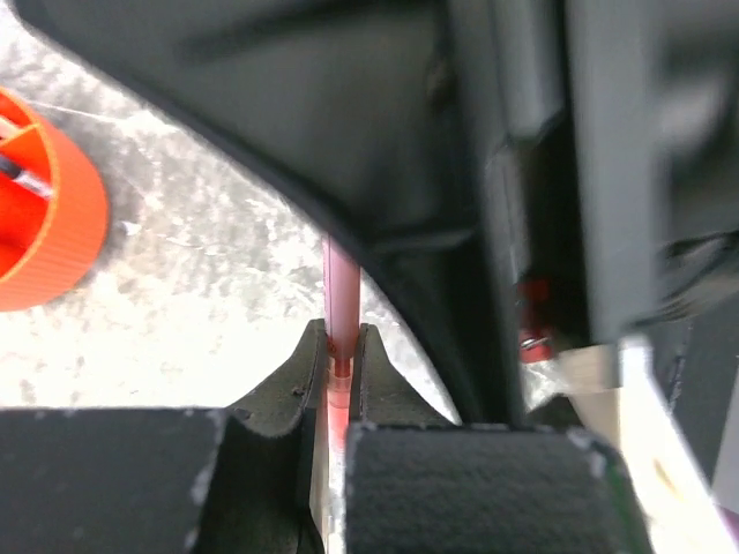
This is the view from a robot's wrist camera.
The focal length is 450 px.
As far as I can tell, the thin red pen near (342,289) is twelve centimetres from the camera.
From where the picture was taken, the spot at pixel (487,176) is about six centimetres away.
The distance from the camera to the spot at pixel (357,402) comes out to eight centimetres.
